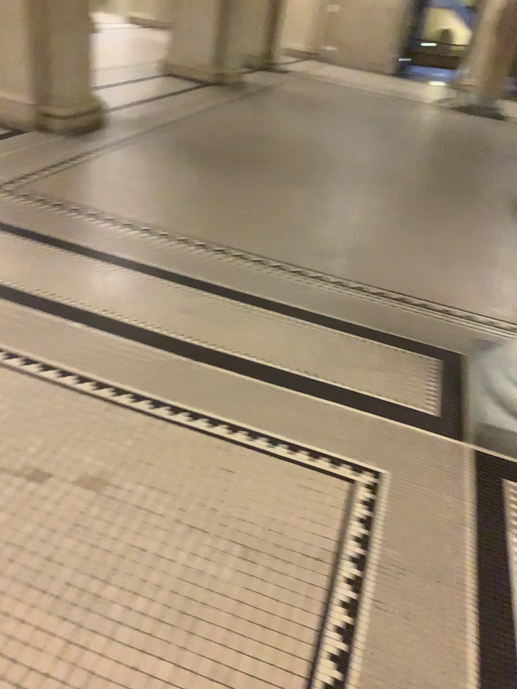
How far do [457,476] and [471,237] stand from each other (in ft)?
9.52

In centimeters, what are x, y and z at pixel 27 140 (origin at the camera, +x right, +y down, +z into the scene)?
(-200, -171, 497)

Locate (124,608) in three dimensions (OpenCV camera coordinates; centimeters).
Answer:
(-35, 70, 148)

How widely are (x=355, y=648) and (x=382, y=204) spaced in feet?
12.9

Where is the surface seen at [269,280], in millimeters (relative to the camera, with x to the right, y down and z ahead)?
(67, -326, 3260)

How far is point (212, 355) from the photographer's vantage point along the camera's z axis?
2.53 meters

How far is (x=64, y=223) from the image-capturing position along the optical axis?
352cm

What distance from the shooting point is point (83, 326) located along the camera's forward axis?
2.58m

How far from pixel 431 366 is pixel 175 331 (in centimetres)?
123

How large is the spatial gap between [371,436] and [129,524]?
38.8 inches

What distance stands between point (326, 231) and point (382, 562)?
108 inches

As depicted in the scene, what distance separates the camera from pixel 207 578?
1.60 meters

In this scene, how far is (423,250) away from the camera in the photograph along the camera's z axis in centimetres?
407

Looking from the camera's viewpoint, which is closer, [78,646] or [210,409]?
[78,646]

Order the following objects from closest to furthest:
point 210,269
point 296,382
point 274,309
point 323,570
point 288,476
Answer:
point 323,570 → point 288,476 → point 296,382 → point 274,309 → point 210,269

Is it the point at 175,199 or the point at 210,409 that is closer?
the point at 210,409

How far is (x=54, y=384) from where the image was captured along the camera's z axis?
7.23ft

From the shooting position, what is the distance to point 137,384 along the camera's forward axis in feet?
7.48

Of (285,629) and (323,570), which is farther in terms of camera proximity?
(323,570)

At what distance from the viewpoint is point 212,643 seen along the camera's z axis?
144 cm

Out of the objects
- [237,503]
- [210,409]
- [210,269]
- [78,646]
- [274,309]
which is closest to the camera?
[78,646]

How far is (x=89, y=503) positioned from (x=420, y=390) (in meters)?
1.49

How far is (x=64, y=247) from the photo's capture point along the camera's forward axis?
3236mm
